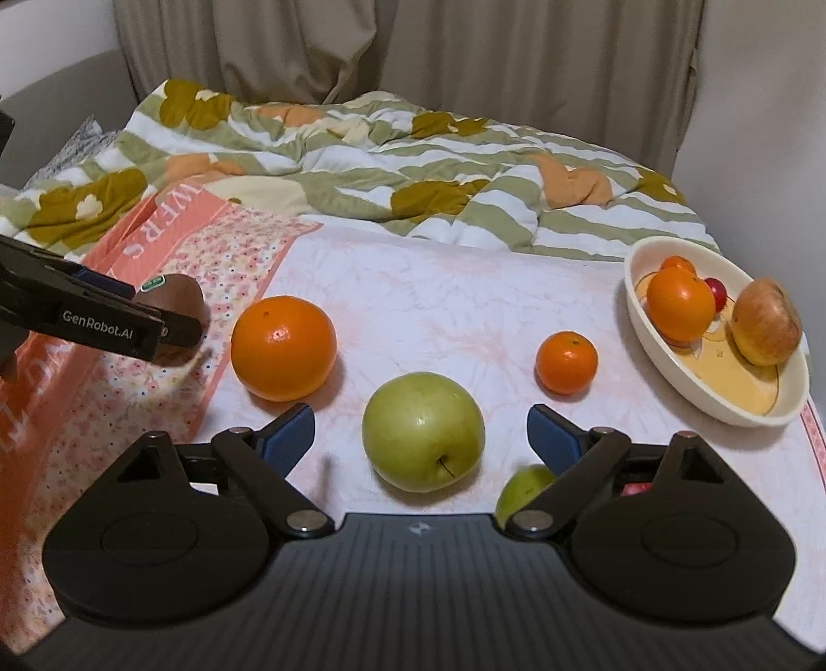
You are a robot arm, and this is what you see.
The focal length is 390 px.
Suppose a light puff of air blows the small mandarin at pixel (567,363) slightly toward the camera's left. Do the small mandarin at pixel (567,363) and the big orange at pixel (282,347) end up further apart or closer together? Answer in JSON.
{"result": "closer together"}
Does the right half of the photo contain more or less of the cream bowl at pixel (722,406) than the left half? Answer in JSON.
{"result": "more"}
Sweeping your eyes across the image from right to left, which do you reach first, the big orange at pixel (282,347) or the small mandarin at pixel (567,363)? Answer in JSON.
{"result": "the small mandarin"}
Which side edge of the image, right or left, would the cream bowl at pixel (722,406) reach if pushed sideways along the longest route out? Answer in JSON.
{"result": "left"}
